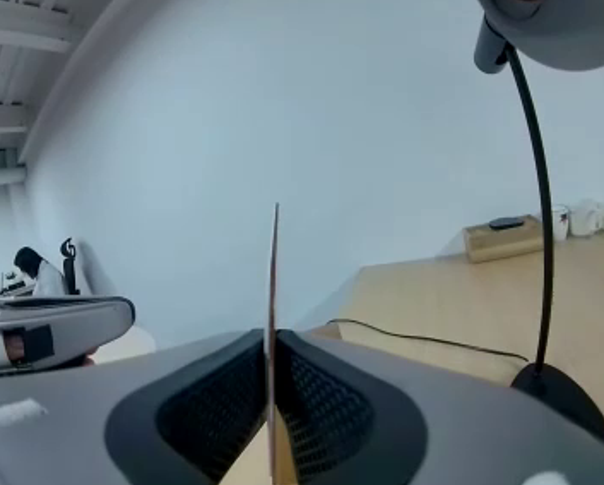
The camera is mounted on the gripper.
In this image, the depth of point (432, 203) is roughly 0.82 meters.
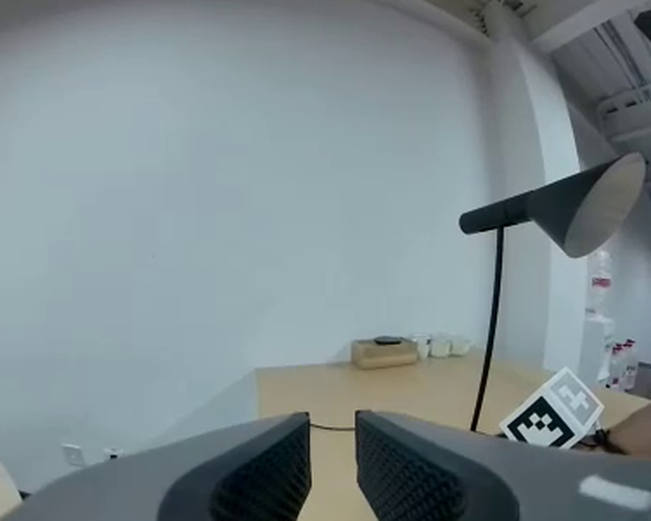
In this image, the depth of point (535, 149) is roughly 1.12 meters.
